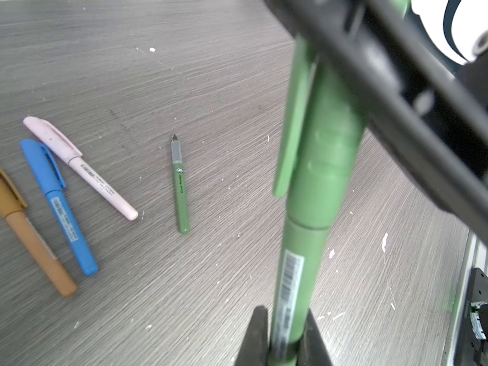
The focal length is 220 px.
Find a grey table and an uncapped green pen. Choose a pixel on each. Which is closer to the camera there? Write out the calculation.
Grey table: at (193, 313), depth ≈ 22.3 cm
Uncapped green pen: at (180, 195), depth ≈ 26.6 cm
Depths: 22.3 < 26.6
Answer: grey table
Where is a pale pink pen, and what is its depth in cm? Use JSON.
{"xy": [89, 174], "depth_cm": 23.3}
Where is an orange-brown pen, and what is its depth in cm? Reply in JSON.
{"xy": [24, 233], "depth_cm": 19.2}
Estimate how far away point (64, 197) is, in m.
0.219
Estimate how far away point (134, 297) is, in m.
0.210
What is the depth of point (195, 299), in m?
0.229
